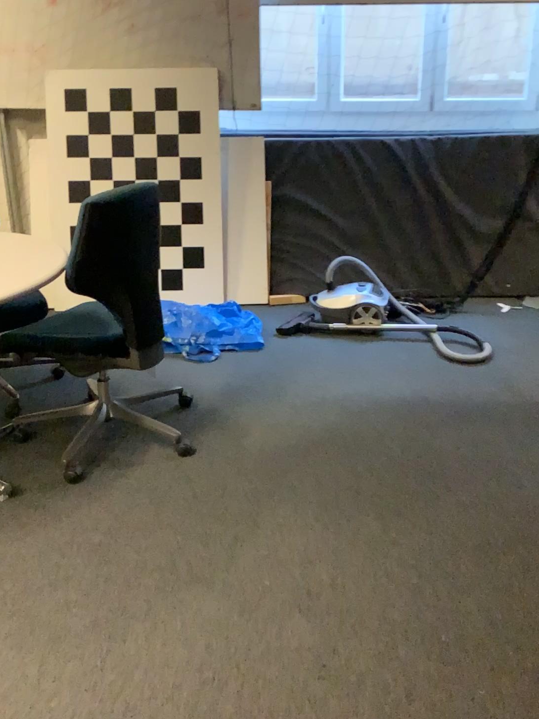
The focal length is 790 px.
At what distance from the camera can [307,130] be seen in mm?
4403

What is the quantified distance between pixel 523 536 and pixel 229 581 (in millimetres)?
893

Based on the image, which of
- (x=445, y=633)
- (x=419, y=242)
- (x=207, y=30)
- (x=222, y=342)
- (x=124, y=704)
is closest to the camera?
(x=124, y=704)

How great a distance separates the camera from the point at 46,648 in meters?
2.03

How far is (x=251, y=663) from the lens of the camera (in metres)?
1.98

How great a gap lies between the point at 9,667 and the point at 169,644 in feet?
1.26

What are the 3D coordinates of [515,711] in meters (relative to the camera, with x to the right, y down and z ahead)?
(0.56, 0.79, 1.82)

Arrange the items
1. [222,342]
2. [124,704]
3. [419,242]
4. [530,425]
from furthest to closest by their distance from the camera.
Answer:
[419,242] > [222,342] > [530,425] > [124,704]

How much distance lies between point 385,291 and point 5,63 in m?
2.41

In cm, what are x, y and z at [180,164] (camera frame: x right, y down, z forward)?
(-48, -105, 420)

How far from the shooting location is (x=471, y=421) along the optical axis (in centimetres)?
308

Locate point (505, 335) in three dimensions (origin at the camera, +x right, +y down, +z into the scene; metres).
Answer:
(1.16, -0.12, 3.87)

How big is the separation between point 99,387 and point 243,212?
5.29 ft

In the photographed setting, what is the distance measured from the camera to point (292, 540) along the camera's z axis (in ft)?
7.93

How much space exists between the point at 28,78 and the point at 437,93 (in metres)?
2.34

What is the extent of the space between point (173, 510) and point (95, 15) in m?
2.80

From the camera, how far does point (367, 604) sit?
2.15m

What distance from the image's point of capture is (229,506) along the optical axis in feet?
8.51

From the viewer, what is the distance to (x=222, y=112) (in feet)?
13.7

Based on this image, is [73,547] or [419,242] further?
[419,242]

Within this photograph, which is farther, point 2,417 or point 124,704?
point 2,417

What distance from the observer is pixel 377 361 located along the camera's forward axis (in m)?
3.62

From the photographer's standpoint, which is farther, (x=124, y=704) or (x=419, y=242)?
(x=419, y=242)
